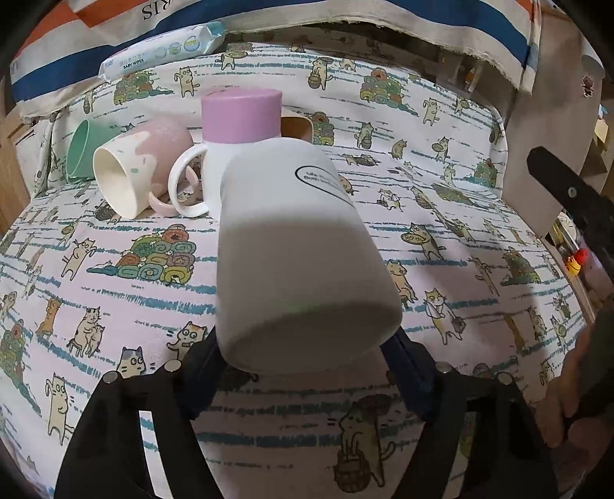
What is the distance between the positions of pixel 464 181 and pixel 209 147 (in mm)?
467

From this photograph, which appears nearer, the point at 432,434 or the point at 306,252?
the point at 432,434

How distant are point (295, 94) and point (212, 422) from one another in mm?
374

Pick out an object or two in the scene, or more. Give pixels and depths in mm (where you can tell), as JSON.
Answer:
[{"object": "green cup", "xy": [83, 150]}, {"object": "white cup", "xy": [296, 246], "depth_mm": 75}]

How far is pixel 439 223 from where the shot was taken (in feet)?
0.749

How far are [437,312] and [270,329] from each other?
135 mm

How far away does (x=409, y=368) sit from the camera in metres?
0.072

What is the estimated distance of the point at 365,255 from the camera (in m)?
0.079

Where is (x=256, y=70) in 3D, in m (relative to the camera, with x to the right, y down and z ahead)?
(-0.068, -0.261, 0.250)

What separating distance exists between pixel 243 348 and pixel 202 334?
2.67 inches

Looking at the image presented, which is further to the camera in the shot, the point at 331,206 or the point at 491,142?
the point at 491,142

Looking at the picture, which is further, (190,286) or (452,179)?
(452,179)

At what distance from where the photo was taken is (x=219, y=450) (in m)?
0.081

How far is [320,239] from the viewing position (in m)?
0.077

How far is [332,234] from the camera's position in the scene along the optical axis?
80 mm

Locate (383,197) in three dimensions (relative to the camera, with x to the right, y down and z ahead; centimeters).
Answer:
(8.7, -6.6, 25.1)

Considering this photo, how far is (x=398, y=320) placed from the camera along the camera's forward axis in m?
0.077

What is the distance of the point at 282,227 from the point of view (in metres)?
0.081
